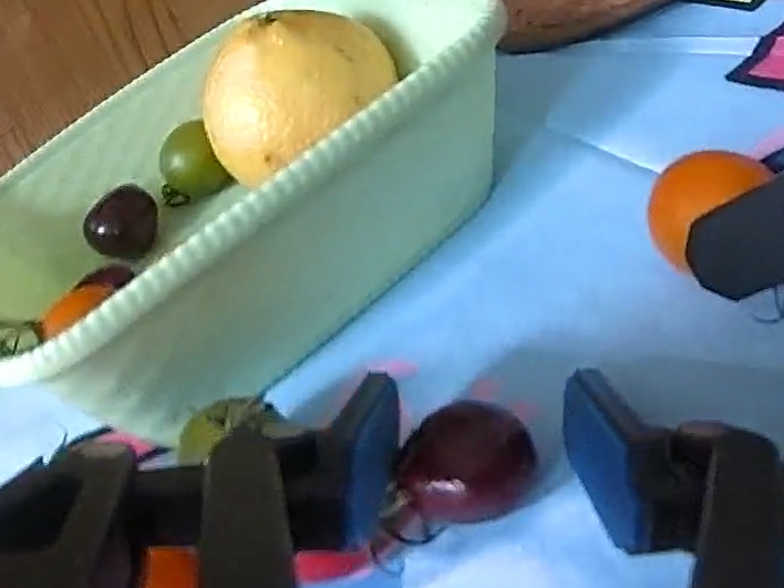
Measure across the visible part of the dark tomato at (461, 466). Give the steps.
Real size ~ 2.3 cm
Edge pixels: (443, 406), (478, 522)
Size in the image = sqrt((478 - 443)**2 + (522 - 406)**2) = 121 px
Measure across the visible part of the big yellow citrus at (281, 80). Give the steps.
Real size ~ 6.3 cm
Edge pixels: (206, 136), (362, 21)
Size in the image = sqrt((362 - 206)**2 + (136 - 21)**2) = 194 px
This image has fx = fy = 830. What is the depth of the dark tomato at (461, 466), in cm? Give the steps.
Distance = focal length * real size / size in the image = 830 * 2.3 / 121 = 15.8 cm
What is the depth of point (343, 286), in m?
0.208
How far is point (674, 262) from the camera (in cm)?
17.3
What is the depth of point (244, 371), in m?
0.197
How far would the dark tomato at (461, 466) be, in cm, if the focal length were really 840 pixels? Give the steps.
Distance = focal length * real size / size in the image = 840 * 2.3 / 121 = 16.0 cm
